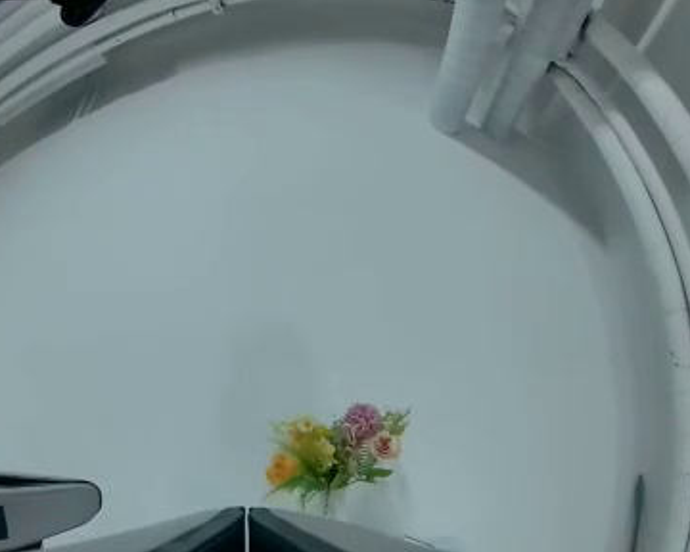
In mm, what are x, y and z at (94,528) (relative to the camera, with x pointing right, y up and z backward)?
(-675, -695, -399)

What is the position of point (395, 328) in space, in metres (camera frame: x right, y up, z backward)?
(0.131, -0.129, -0.749)

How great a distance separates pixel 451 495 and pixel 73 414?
109.9cm

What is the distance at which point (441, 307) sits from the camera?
78.7cm

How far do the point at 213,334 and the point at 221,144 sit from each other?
70.6 cm

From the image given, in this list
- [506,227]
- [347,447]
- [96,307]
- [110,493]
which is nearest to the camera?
[347,447]

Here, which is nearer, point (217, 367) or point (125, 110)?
point (217, 367)

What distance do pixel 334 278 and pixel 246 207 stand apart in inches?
13.96

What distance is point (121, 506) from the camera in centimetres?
45.0

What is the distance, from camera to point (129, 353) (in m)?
0.64

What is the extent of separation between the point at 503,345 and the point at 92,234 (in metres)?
1.35

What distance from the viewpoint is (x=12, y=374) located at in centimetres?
55.0

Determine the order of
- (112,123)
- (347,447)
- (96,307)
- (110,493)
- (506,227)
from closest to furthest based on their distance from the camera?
(347,447), (110,493), (96,307), (506,227), (112,123)

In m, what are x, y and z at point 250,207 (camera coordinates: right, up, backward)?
(-0.277, 0.217, -0.871)

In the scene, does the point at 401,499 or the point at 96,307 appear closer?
the point at 401,499

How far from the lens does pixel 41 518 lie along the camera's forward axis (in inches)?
2.35

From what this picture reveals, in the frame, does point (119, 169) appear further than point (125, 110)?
No

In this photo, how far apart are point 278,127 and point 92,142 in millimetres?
888

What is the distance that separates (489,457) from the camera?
637mm

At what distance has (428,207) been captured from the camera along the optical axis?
0.92 meters

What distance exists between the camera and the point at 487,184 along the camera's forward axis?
987 millimetres

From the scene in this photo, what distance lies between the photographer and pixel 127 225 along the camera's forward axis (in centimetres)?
82.8

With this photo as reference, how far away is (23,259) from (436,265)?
1533 mm
